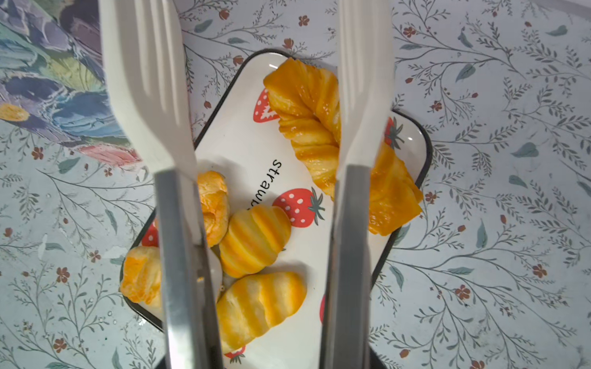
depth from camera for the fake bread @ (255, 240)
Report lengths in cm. Approx. 28.1 cm
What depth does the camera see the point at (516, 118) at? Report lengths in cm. Approx. 36.7 cm
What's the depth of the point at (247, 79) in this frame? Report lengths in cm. Approx. 35.8 cm
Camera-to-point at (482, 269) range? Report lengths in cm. Approx. 33.3 cm
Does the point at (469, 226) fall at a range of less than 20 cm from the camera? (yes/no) No
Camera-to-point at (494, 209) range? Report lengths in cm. Approx. 34.6 cm
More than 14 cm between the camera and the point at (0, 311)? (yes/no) Yes
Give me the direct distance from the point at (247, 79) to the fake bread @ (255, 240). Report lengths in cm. Approx. 20.5 cm
